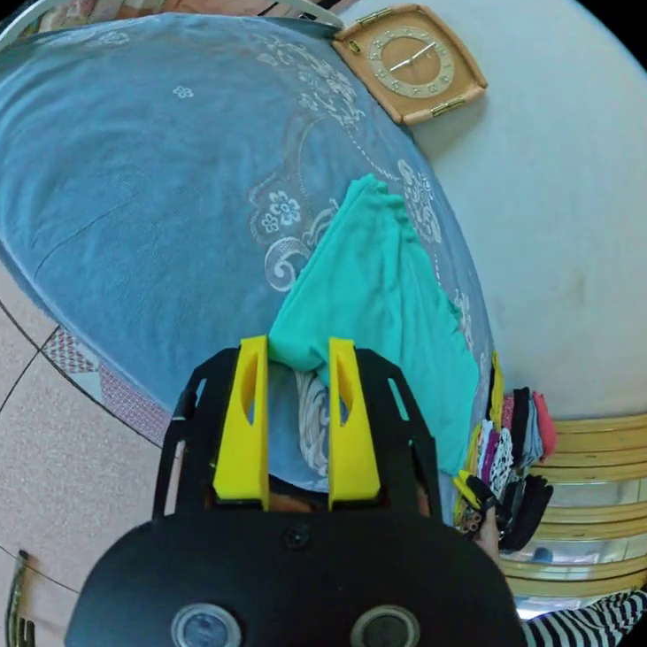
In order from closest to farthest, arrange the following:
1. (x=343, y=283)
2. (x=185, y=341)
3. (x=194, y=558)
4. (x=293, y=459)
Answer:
(x=194, y=558) < (x=185, y=341) < (x=293, y=459) < (x=343, y=283)

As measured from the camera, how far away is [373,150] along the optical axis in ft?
1.623

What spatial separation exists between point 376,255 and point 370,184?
13.2cm

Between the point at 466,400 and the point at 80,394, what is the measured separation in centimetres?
111.3

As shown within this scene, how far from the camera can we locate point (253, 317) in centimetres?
21.4

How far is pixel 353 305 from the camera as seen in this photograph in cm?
29.6

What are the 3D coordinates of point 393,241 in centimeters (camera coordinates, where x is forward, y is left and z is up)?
(39.7, -11.7, 13.7)

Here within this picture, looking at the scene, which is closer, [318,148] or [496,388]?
[318,148]

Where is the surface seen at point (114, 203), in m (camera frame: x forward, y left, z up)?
(0.135, 0.154, 0.097)

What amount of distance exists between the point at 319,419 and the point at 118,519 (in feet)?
2.768

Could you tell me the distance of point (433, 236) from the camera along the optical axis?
2.215 ft

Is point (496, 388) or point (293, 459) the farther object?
point (496, 388)

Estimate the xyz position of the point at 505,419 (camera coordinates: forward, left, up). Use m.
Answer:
(1.257, -1.166, -0.563)

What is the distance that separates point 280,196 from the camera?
264 mm

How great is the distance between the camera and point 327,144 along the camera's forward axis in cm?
36.6

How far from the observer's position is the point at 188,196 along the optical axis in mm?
183

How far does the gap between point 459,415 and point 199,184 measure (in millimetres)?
700

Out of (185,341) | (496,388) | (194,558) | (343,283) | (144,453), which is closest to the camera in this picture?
(194,558)

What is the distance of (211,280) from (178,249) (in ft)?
0.124

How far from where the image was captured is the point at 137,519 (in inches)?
19.38

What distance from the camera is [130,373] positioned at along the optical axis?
0.138 meters

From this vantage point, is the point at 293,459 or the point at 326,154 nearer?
the point at 293,459

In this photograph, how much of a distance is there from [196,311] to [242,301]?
1.71 inches
